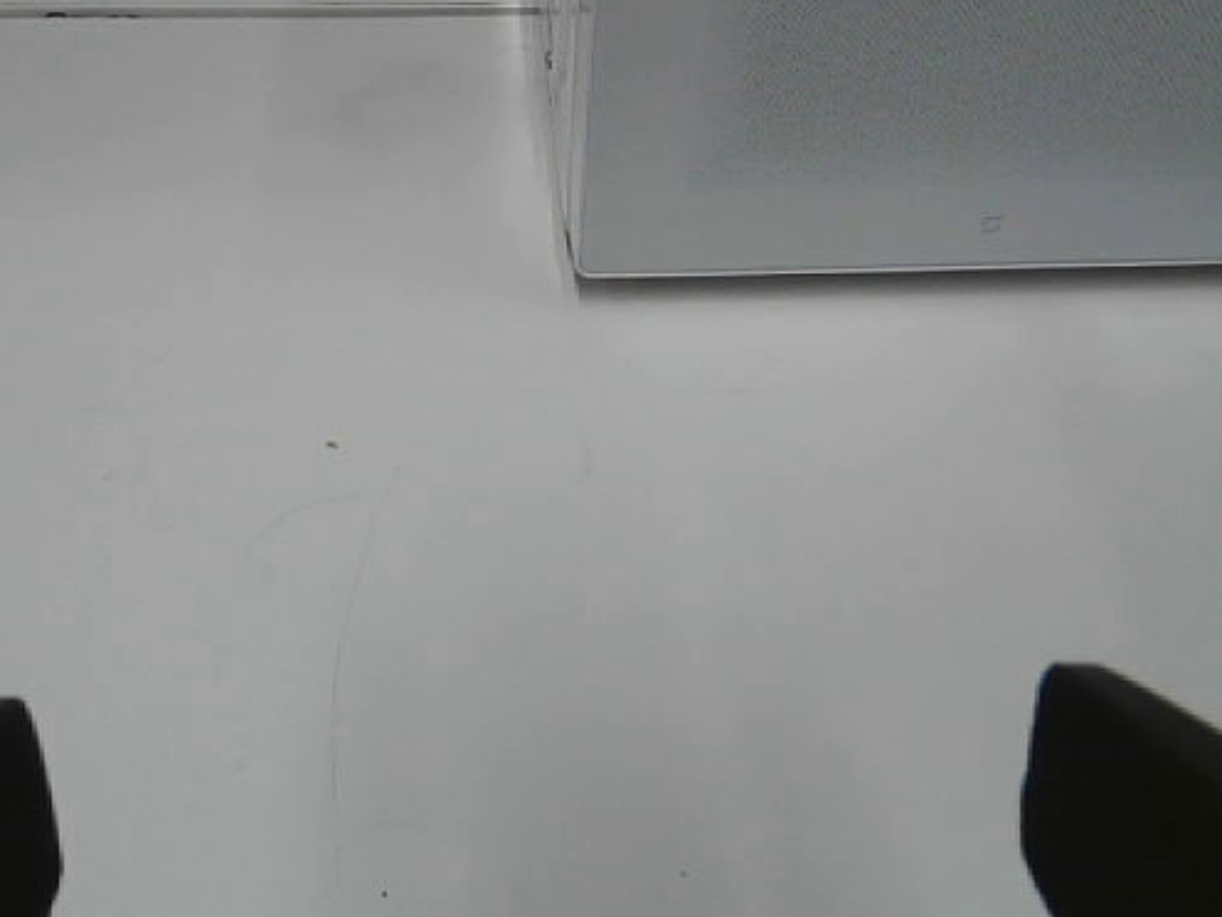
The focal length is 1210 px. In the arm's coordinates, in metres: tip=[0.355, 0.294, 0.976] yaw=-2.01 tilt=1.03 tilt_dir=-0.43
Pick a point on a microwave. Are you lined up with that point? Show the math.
Microwave: pixel (769, 112)
Spot straight below the gripper: below the image
Error right in the image ≈ 0.092 m
Error up in the image ≈ 0.366 m
Image right, in the arm's axes = (cos(yaw), sin(yaw)) = (cos(-2.01), sin(-2.01)) = (-0.425, -0.905)
Image up, in the arm's axes = (-sin(yaw), cos(yaw)) = (0.905, -0.425)
Move = error right * image right + error up * image up = 0.092 * (-0.425, -0.905) + 0.366 * (0.905, -0.425) = (0.292, -0.239) m
New position = tip + move = (0.355, 0.294) + (0.292, -0.239) = (0.647, 0.055) m
Length of the move = sqrt(0.292^2 + (-0.239)^2) = 0.377 m
Lined up (within 0.02 m)? 0.377 >= 0.02, so no
